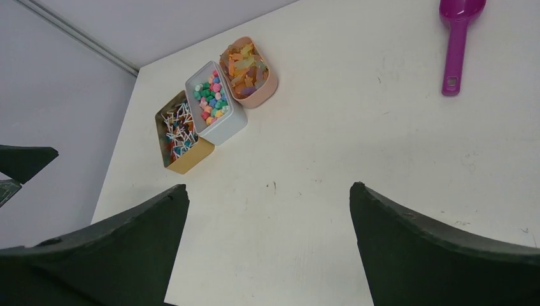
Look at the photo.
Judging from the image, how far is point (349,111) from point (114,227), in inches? 18.0 inches.
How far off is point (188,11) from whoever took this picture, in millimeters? 737 millimeters.
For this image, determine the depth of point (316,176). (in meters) 0.479 meters.
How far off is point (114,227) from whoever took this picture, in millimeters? 86 millimeters.
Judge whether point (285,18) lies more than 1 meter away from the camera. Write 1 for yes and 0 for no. 0
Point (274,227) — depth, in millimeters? 486 millimeters.
